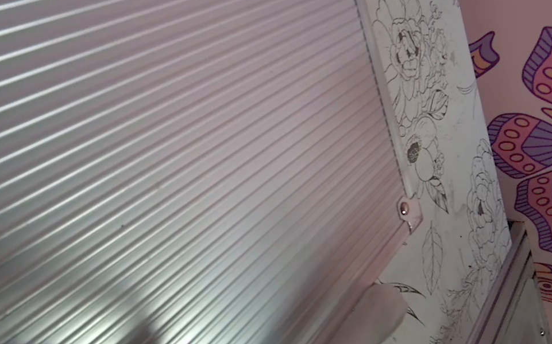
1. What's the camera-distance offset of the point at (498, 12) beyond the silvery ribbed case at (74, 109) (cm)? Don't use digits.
thirty-nine centimetres
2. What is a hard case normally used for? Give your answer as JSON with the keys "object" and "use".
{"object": "hard case", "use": "storing, protecting and carrying things"}
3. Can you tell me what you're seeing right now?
I see a large silvery ribbed surface beside a white area with black line drawings of flowers, with purple and pink butterfly patterns on a pink background at the right.
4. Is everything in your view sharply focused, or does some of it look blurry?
Some of it looks blurry, especially towards the bottom of the image.
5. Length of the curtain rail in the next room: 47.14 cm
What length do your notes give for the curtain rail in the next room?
The curtain rail in the next room is 47.14 cm long.
